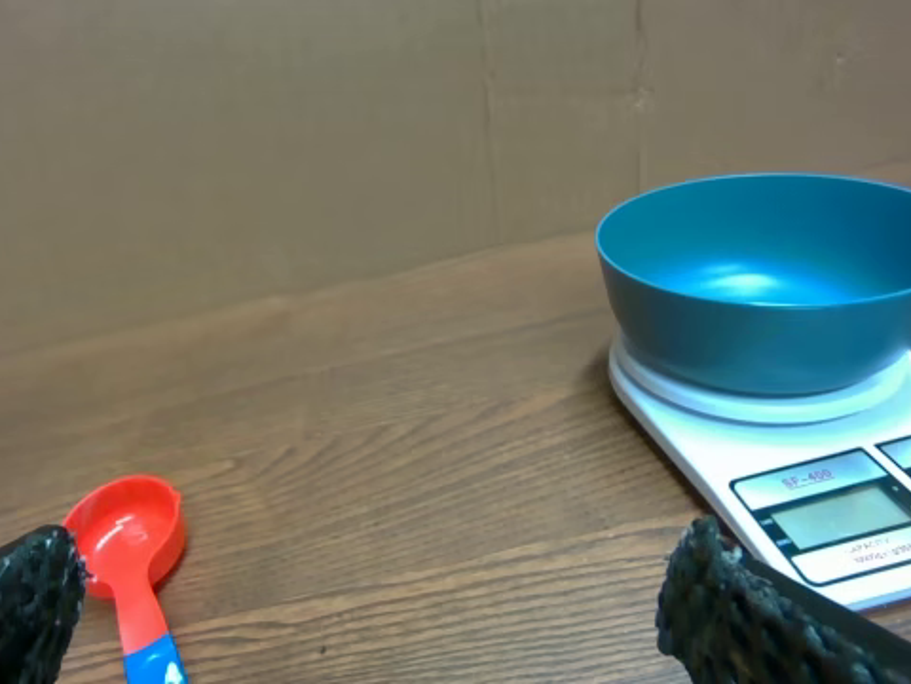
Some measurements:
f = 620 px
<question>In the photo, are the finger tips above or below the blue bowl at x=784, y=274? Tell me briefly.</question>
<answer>In the photo, the finger tips are below the blue bowl at x=784, y=274.</answer>
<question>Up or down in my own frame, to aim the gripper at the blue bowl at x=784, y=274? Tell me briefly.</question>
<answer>Go down.</answer>
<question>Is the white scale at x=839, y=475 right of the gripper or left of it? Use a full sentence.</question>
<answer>Compared with the jaws, the white scale at x=839, y=475 is off to the right.</answer>
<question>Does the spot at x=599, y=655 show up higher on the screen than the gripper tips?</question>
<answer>No.</answer>
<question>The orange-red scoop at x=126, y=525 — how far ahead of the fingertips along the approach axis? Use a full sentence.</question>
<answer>Moving straight along its axis, the tool tip reaches the level of the orange-red scoop at x=126, y=525 after 19.2 centimeters.</answer>
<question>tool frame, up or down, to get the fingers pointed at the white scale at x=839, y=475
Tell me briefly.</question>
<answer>It's down in the gripper's frame.</answer>
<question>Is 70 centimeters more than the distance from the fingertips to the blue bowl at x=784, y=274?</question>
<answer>yes</answer>
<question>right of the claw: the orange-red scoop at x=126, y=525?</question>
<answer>no</answer>
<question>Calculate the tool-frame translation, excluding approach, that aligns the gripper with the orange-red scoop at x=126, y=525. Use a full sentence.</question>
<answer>It's 14.3 centimeters left and 16.9 centimeters down in the gripper's frame.</answer>
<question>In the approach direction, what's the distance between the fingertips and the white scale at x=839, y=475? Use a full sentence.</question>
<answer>Along the gripper's pointing direction, the white scale at x=839, y=475 lies ahead of the fingertips by 15.0 centimeters.</answer>
